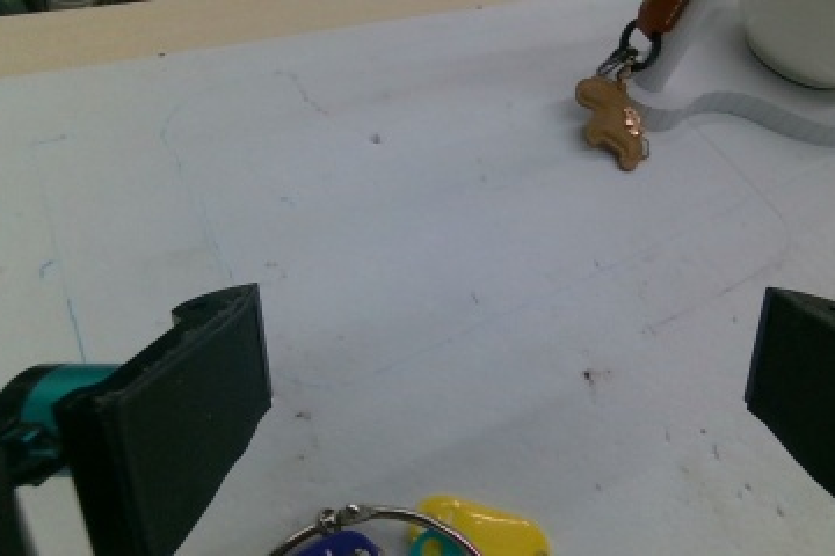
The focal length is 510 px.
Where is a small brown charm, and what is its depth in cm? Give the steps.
Position in the image: (611, 130)
Edge pixels: (599, 78), (624, 169)
Size in pixels = sqrt((624 - 599)^2 + (169 - 78)^2) = 94 px
True size: about 5.4 cm
Depth = focal length * true size / size in pixels = 510 * 5.4 / 94 = 29.3 cm
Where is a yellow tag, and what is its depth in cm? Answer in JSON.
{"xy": [502, 533], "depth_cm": 16.7}
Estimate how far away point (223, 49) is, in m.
0.271
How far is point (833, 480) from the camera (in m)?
0.076
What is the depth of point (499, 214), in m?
0.246
